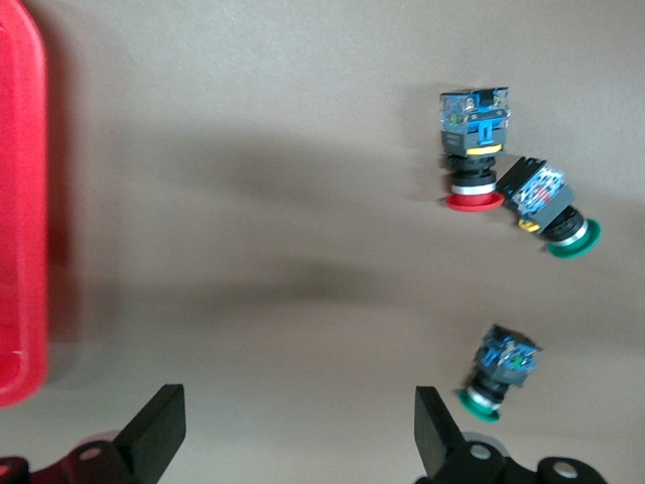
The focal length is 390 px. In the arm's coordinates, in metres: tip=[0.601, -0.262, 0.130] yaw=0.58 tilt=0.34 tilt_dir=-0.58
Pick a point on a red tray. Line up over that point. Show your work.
Red tray: at (20, 202)
Where the gripper would land: (284, 259)
Error right in the picture ≈ -0.147 m
Error up in the picture ≈ 0.063 m
Picture right, in the arm's axes = (cos(yaw), sin(yaw)) = (cos(0.58), sin(0.58)) = (0.836, 0.548)
Picture up, in the arm's axes = (-sin(yaw), cos(yaw)) = (-0.548, 0.836)
Move = error right × picture right + error up × picture up = -0.147 × (0.836, 0.548) + 0.063 × (-0.548, 0.836) = (-0.157, -0.028) m
Goal = tip + move = (0.601, -0.262) + (-0.157, -0.028) = (0.444, -0.290) m
Length of the move = √((-0.157)² + (-0.028)²) = 0.159 m
Lined up already (within 0.02 m)? 0.159 ≥ 0.02, so no
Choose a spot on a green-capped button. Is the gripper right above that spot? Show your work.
Green-capped button: at (549, 206)
Where the gripper would land: (284, 259)
Error right in the picture ≈ 0.189 m
Error up in the picture ≈ 0.037 m
Picture right, in the arm's axes = (cos(yaw), sin(yaw)) = (cos(0.58), sin(0.58)) = (0.836, 0.548)
Picture up, in the arm's axes = (-sin(yaw), cos(yaw)) = (-0.548, 0.836)
Move = error right × picture right + error up × picture up = 0.189 × (0.836, 0.548) + 0.037 × (-0.548, 0.836) = (0.138, 0.135) m
Goal = tip + move = (0.601, -0.262) + (0.138, 0.135) = (0.739, -0.127) m
Length of the move = √(0.138² + 0.135²) = 0.193 m
Lined up (within 0.02 m)? 0.193 ≥ 0.02, so no
